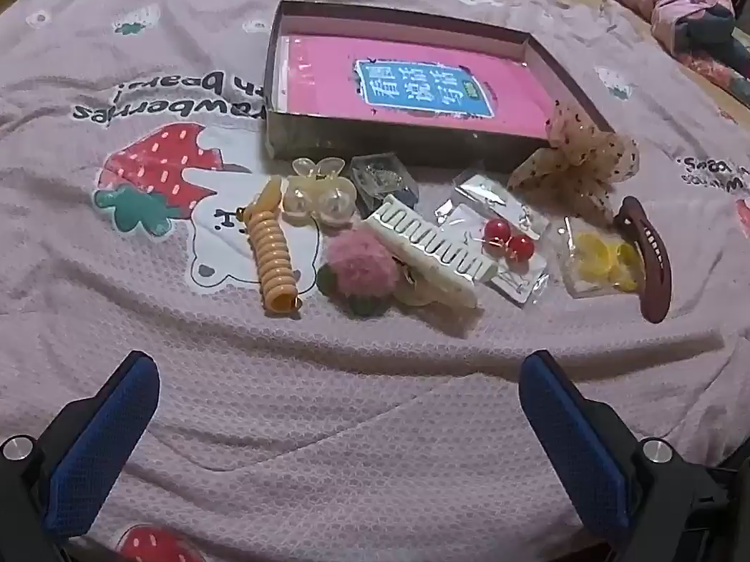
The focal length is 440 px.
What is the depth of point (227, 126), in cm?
32.6
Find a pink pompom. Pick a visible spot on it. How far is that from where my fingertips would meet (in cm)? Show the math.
Where the fingertips would meet: at (336, 352), depth: about 13.1 cm
Pink pompom: at (363, 267), depth: about 22.2 cm
Ahead = object depth - fingertip depth = 22.2 - 13.1 = 9.1 cm
Right of the fingertips: about 1.4 cm
Down from the fingertips: about -2.0 cm
Straight-line distance = sqrt(ahead^2 + right^2 + down^2) = sqrt(9.1^2 + 1.4^2 + (-2.0)^2) = 9.4 cm
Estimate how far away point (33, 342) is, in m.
0.192
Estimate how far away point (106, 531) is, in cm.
14.2
